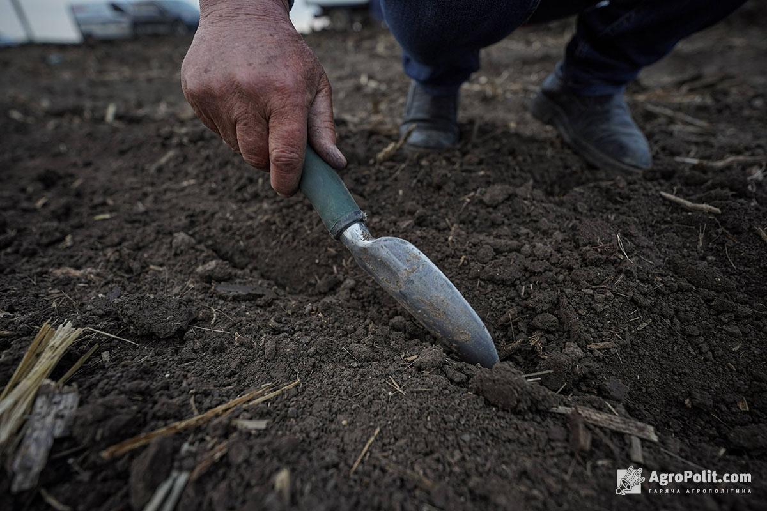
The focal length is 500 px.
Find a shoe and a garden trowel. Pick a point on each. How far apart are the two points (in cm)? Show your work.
Shoe: at (593, 126), depth ≈ 65.2 cm
Garden trowel: at (397, 267), depth ≈ 42.7 cm
Offset across the image ≈ 31.8 cm
Depth offset = 65.2 − 42.7 = 22.5 cm
Distance = √(offset across the image² + depth offset²) = √(31.8² + 22.5²) = 39.0 cm
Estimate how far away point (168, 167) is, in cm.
76.6
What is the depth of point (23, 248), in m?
0.565
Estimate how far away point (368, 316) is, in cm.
47.9
